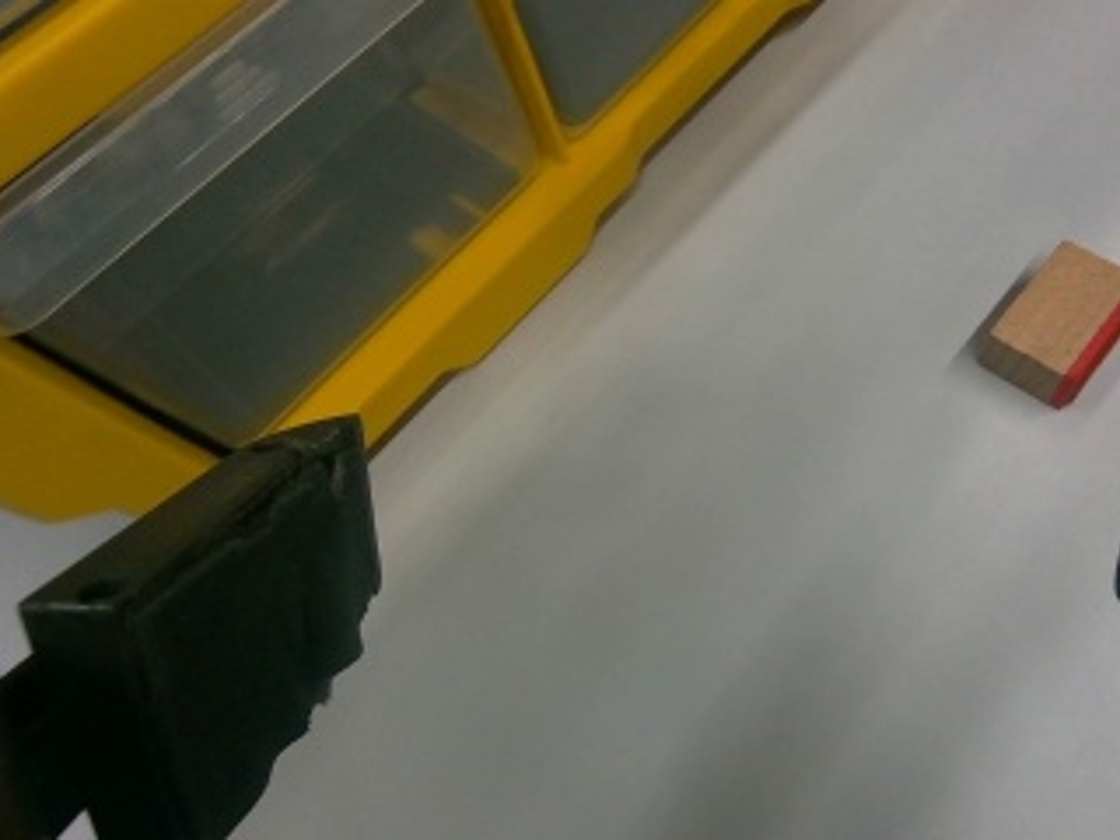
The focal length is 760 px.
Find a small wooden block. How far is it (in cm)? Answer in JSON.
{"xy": [1058, 327], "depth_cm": 18.3}
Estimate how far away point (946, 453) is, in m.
0.19
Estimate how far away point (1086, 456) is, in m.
0.18
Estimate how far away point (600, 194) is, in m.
0.22
